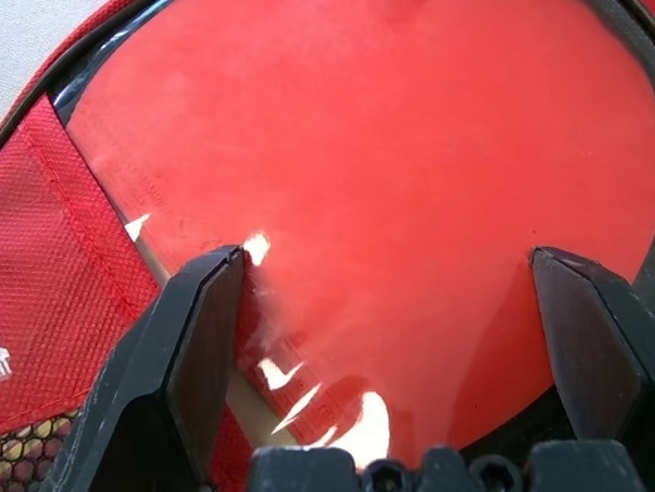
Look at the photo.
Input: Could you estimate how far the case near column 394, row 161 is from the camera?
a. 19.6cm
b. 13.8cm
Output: b
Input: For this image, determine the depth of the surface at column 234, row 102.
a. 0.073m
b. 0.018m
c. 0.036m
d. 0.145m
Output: d
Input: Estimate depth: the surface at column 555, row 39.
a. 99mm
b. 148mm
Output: b
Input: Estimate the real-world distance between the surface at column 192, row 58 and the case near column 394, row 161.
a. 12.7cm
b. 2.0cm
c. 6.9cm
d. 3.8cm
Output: c
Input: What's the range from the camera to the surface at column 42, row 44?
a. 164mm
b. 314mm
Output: a
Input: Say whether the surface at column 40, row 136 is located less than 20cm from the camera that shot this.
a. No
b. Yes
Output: b
